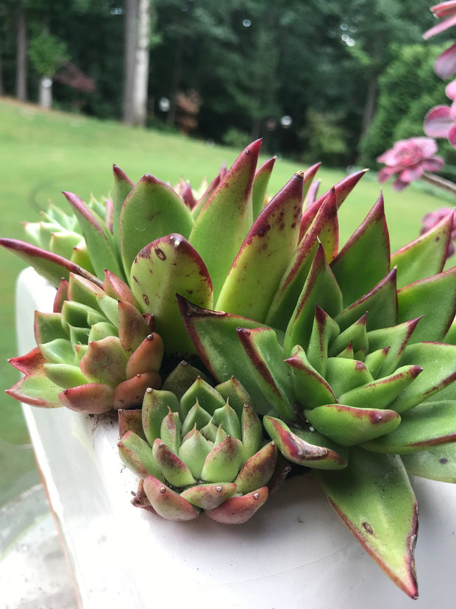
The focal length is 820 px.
check: width of the green succulent rosette near 198,452 < 8 cm?
A: Yes
B: No
Answer: A
closer one? the green succulent rosette near 198,452 / the pink flower near 409,161
A: the green succulent rosette
B: the pink flower
Answer: A
